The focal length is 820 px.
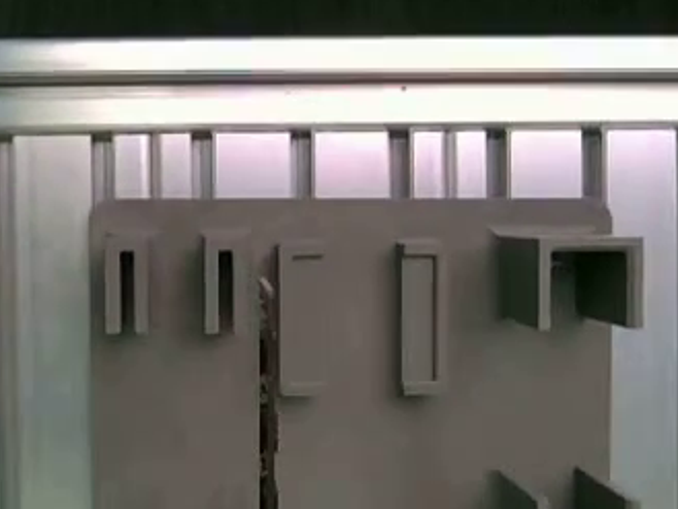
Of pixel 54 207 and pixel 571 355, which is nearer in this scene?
pixel 54 207

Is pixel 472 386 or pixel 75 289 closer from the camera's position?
pixel 75 289

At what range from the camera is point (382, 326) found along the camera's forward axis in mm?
327

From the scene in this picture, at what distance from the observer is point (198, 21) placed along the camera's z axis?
43.71 inches

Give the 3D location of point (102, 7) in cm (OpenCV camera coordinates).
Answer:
(-32.7, -34.3, 108.7)

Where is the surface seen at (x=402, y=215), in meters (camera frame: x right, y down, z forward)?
(0.024, -0.016, 0.327)

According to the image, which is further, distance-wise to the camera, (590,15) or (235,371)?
(590,15)

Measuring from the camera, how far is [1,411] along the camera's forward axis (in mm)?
310

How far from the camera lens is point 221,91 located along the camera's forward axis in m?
0.319

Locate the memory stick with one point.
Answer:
(270, 382)

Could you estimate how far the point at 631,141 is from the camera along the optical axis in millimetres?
351

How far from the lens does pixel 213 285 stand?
0.964ft

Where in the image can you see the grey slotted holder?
(353, 487)

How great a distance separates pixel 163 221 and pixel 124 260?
0.024 metres

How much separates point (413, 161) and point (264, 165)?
0.060 meters

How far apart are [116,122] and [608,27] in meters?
1.051

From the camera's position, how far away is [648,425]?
1.176ft

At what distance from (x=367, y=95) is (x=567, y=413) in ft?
0.489

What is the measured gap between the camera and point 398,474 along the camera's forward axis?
33.2 cm
